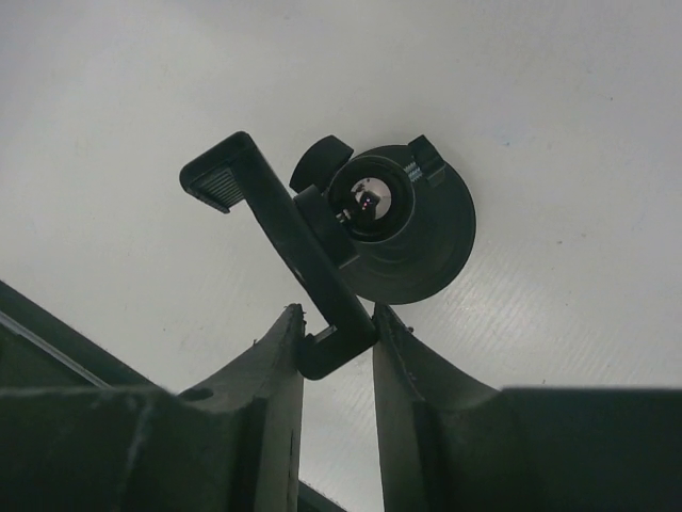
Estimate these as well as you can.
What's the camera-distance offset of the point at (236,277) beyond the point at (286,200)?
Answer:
20.4 cm.
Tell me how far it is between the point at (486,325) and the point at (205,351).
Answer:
21.9 cm.
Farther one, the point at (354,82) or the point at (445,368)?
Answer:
The point at (354,82).
